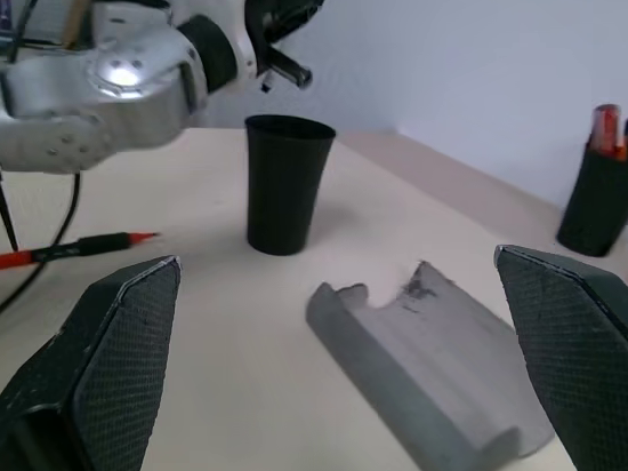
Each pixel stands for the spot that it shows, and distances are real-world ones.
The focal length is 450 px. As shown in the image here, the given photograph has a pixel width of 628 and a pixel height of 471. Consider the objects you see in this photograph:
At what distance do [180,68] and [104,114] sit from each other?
53 mm

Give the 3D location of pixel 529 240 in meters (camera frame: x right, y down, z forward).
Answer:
(0.258, 0.006, 0.551)

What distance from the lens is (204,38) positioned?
0.284 metres

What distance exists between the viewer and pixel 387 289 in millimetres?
393

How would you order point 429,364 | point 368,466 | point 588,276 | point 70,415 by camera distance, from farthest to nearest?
point 429,364
point 368,466
point 588,276
point 70,415

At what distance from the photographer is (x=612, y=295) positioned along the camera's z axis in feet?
0.237

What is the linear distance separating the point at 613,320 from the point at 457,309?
31.9 centimetres

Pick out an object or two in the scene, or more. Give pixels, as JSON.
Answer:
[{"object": "cup", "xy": [287, 183]}, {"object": "case", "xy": [435, 391]}]

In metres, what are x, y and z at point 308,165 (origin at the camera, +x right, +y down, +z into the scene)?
(-0.004, -0.059, 0.383)

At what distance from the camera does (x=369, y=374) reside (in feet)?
0.952

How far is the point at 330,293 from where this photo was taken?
0.318 metres

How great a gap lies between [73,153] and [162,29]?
9.4 centimetres

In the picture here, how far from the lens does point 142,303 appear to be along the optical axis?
77 mm

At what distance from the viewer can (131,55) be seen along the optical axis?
26.0 centimetres

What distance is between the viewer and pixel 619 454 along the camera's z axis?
0.065 m

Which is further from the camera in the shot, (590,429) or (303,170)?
(303,170)

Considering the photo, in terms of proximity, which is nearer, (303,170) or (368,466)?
(368,466)

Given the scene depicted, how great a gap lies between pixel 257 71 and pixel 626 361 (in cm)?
30.0
